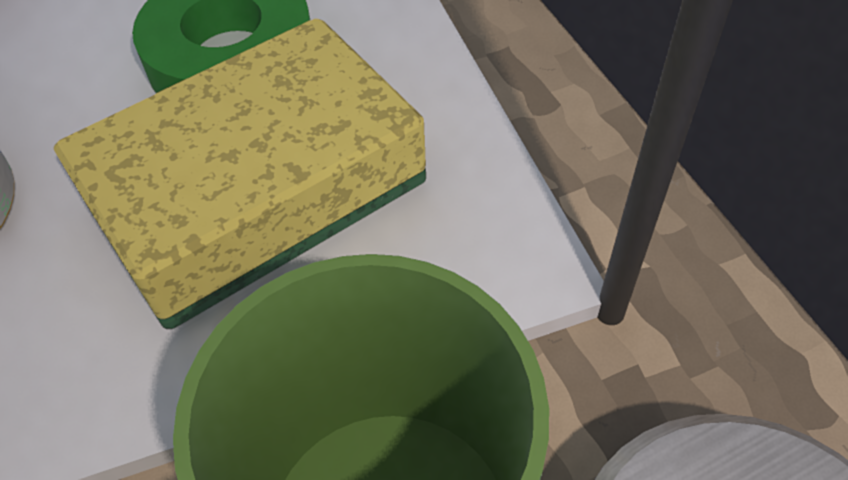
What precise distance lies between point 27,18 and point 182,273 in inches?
7.18

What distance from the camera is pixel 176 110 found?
0.269 metres

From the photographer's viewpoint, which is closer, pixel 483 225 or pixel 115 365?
pixel 115 365

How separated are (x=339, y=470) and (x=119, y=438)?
0.215ft

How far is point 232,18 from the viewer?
33.6 centimetres

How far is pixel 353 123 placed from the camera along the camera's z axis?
0.263 meters

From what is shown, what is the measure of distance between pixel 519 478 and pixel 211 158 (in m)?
0.139

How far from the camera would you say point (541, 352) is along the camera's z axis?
259 millimetres

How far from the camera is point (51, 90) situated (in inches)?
12.74

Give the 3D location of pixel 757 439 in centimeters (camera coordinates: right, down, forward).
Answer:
(8.4, 5.0, 20.3)

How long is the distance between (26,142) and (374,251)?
145 millimetres

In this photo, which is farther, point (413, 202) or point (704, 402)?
point (413, 202)

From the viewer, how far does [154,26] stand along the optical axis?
0.316 m

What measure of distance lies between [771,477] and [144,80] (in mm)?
266

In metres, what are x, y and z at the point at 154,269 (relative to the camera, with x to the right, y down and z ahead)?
(-0.078, 0.009, 0.233)

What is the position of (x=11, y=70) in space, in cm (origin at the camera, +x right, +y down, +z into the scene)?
(-16.9, -7.0, 33.1)

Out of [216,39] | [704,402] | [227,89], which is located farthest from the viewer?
[216,39]

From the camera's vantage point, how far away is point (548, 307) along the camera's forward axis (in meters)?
0.258

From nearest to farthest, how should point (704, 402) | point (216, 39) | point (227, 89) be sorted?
1. point (704, 402)
2. point (227, 89)
3. point (216, 39)

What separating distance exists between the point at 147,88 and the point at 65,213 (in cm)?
6.5

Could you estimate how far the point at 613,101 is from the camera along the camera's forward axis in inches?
12.71

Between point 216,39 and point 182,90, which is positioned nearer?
point 182,90

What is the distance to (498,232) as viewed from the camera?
0.906ft
